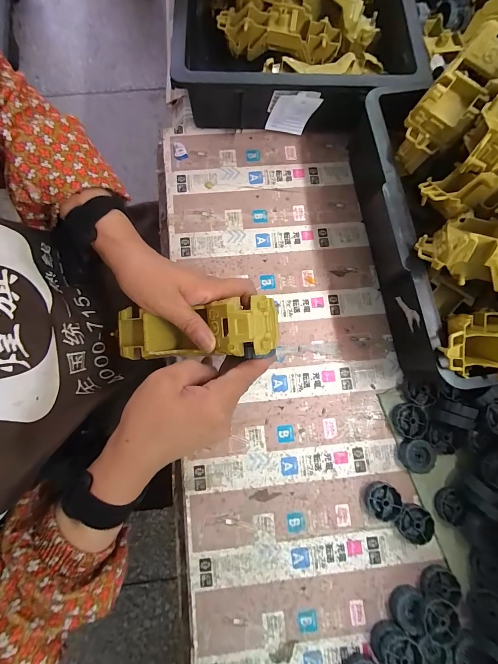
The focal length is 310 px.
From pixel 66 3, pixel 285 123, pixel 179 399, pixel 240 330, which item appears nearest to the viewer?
pixel 179 399

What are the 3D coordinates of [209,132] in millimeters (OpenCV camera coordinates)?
(-60, -297, 429)

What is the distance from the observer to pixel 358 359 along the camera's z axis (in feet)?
1.334

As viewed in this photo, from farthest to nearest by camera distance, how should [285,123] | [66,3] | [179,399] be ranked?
[66,3]
[285,123]
[179,399]

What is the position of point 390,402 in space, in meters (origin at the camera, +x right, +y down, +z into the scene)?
(0.174, 0.083, 0.400)

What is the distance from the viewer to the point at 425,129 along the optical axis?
306 millimetres

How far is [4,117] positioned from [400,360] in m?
0.497

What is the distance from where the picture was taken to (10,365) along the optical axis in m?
0.236

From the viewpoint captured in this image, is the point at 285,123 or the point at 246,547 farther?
the point at 285,123

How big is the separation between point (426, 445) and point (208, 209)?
1.327 feet

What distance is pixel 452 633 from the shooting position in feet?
1.159

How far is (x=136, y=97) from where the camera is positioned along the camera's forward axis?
1.250m

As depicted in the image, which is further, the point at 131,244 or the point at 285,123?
the point at 285,123

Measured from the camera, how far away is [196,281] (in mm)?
292

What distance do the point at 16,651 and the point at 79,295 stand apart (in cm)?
28.7

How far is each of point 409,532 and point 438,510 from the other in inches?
1.69

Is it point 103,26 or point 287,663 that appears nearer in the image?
point 287,663

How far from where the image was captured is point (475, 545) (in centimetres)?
37.5

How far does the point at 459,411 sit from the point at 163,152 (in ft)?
1.666

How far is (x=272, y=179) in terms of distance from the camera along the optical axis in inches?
16.85

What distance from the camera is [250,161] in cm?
42.9

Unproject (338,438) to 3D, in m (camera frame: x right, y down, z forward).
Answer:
(0.107, 0.125, 0.393)

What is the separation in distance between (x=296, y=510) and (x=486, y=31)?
0.559 metres
